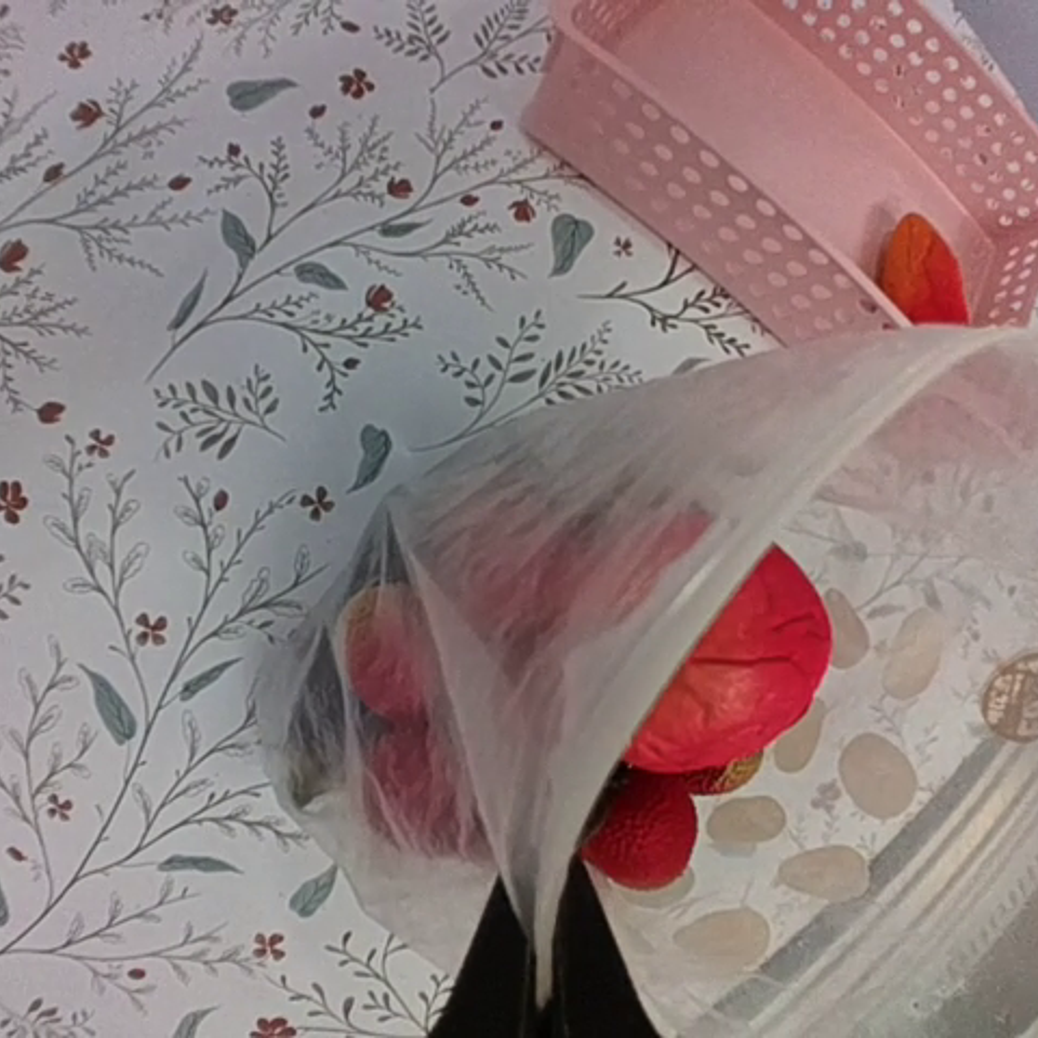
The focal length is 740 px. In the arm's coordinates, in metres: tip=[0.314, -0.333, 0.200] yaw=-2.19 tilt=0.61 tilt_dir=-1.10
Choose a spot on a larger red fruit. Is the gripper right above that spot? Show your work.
Larger red fruit: pixel (747, 686)
Spot straight below the gripper: (391, 682)
Error right in the image ≈ 0.033 m
Error up in the image ≈ 0.026 m
Image right, in the arm's axes = (cos(yaw), sin(yaw)) = (cos(-2.19), sin(-2.19)) = (-0.580, -0.814)
Image up, in the arm's axes = (-sin(yaw), cos(yaw)) = (0.814, -0.580)
Move = error right × image right + error up × image up = 0.033 × (-0.580, -0.814) + 0.026 × (0.814, -0.580) = (0.002, -0.042) m
New position = tip + move = (0.314, -0.333) + (0.002, -0.042) = (0.316, -0.375) m
Length of the move = √(0.002² + (-0.042)²) = 0.042 m
Lined up (within 0.02 m)? 0.042 ≥ 0.02, so no
